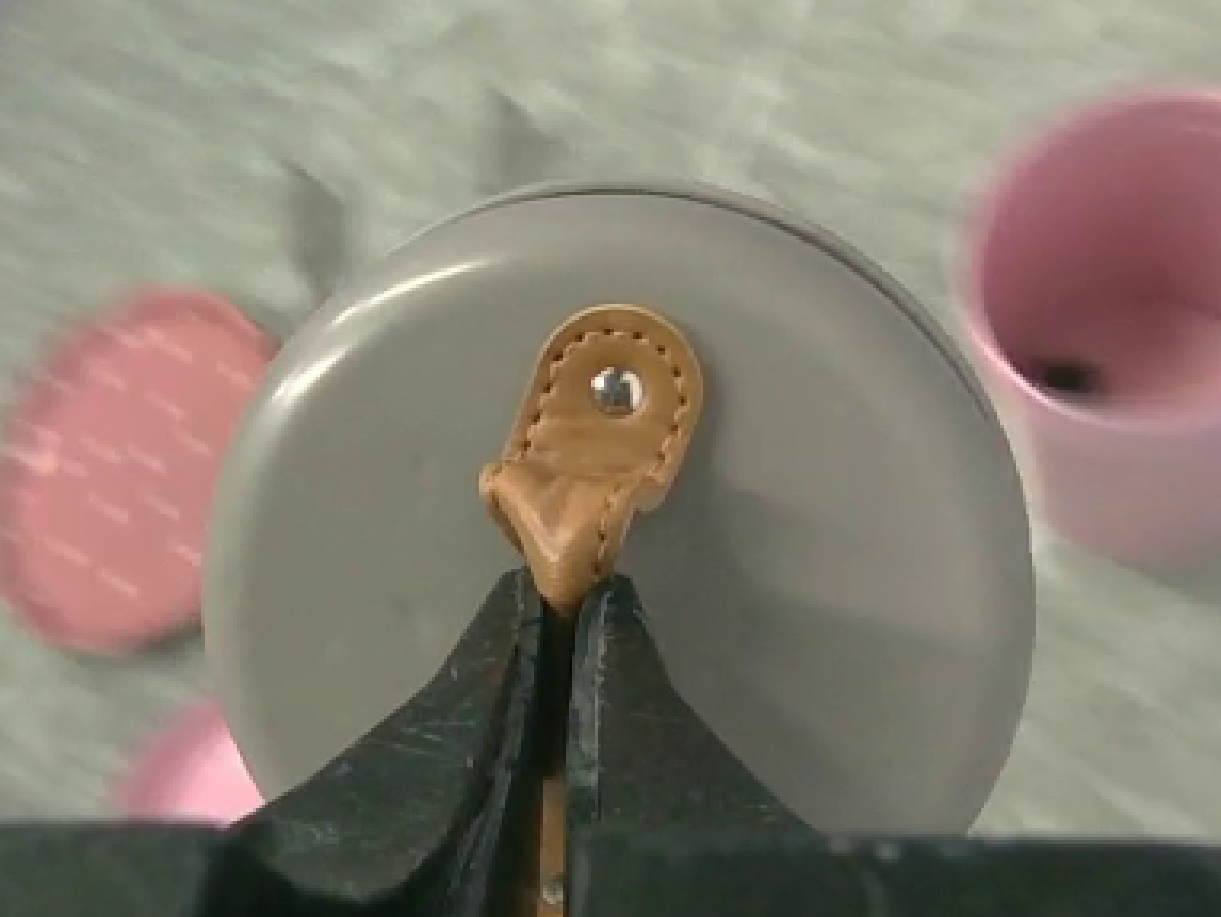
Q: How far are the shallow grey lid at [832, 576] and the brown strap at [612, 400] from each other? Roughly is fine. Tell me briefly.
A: It comes to 3 cm.
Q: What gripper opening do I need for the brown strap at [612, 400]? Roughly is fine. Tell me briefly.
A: It's about 2 cm across.
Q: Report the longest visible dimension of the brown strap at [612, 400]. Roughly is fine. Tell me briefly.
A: About 3 cm.
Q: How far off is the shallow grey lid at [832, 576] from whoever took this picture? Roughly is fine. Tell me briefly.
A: The depth is 15 cm.
